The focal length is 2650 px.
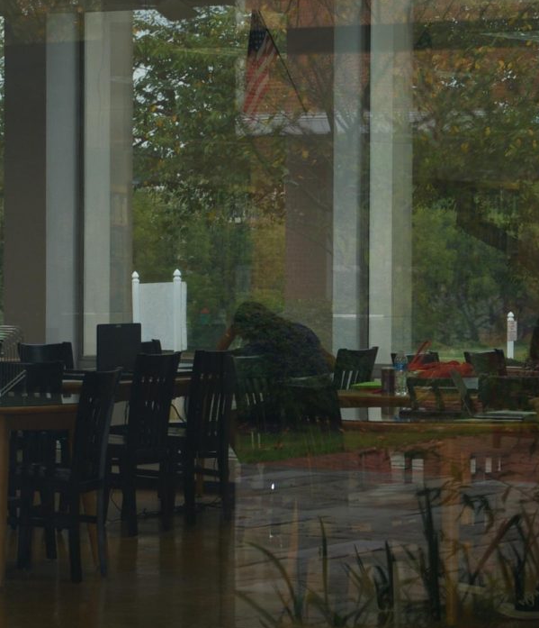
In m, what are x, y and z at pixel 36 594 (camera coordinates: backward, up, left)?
(-7.71, -0.81, 0.68)

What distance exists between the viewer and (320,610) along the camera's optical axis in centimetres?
707

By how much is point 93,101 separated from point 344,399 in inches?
183

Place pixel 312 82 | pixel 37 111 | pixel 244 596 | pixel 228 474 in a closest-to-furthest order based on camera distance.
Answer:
pixel 244 596, pixel 228 474, pixel 37 111, pixel 312 82

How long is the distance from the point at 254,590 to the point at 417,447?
2.59 m

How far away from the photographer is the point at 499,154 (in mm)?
14601

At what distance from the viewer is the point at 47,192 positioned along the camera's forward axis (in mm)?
11606

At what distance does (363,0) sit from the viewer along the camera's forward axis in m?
14.5

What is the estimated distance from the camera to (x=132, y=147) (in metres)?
13.8

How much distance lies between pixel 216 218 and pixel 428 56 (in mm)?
1504

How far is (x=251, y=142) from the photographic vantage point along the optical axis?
14548 millimetres

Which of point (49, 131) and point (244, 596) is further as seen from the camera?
point (49, 131)

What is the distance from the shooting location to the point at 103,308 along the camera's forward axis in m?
12.1

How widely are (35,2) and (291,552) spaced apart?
5106 millimetres

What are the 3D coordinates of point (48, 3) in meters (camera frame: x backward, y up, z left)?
(-13.32, 1.56, 1.11)

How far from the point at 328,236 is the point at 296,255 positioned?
0.25m

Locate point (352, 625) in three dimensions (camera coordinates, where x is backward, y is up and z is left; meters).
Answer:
(-6.83, -0.80, -0.21)

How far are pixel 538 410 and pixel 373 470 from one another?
3.56 m

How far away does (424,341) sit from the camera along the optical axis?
46.6 feet

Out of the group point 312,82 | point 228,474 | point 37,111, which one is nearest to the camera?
point 228,474

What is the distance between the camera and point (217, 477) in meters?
10.2

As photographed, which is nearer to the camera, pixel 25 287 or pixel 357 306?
pixel 25 287

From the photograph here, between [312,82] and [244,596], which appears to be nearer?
[244,596]
